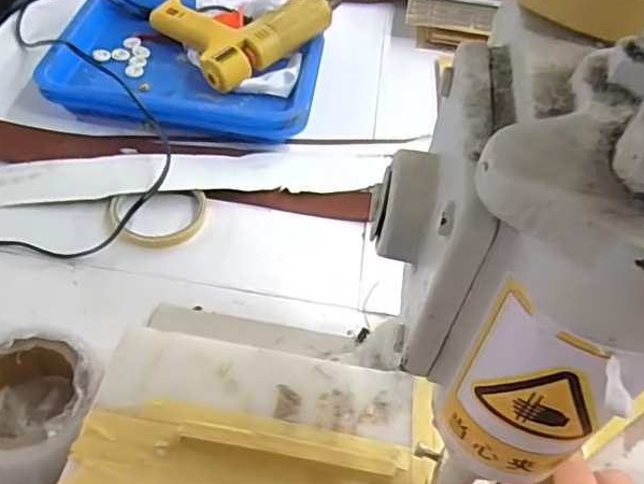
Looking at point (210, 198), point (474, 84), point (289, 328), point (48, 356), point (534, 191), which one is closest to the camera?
point (534, 191)

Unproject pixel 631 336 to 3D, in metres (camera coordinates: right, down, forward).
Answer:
(0.079, 0.024, 0.159)

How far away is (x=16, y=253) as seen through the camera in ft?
1.711

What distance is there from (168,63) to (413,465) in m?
0.517

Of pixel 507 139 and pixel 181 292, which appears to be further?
pixel 181 292

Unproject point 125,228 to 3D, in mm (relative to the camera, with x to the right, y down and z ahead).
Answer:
(-174, -12, 536)

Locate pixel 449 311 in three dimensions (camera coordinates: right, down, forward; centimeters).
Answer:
(4.2, 2.3, 20.5)

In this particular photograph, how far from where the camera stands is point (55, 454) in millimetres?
375

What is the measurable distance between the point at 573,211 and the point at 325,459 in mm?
266

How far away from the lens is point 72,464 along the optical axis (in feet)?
1.162

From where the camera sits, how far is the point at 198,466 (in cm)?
36.0

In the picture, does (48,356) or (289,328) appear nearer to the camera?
(48,356)

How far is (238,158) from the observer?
1.990 feet

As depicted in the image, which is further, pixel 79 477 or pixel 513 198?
pixel 79 477

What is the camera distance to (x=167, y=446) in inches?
14.40

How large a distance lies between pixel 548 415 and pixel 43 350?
36.1cm

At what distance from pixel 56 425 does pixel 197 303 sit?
15.4cm

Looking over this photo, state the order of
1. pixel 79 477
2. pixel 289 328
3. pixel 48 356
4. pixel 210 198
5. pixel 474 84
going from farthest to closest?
pixel 210 198
pixel 289 328
pixel 48 356
pixel 79 477
pixel 474 84

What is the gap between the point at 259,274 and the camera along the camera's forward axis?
0.533 m

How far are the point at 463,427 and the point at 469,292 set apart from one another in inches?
2.54

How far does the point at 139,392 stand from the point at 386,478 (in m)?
0.165

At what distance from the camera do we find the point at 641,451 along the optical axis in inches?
15.71

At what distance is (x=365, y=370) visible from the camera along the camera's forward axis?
41.4 centimetres
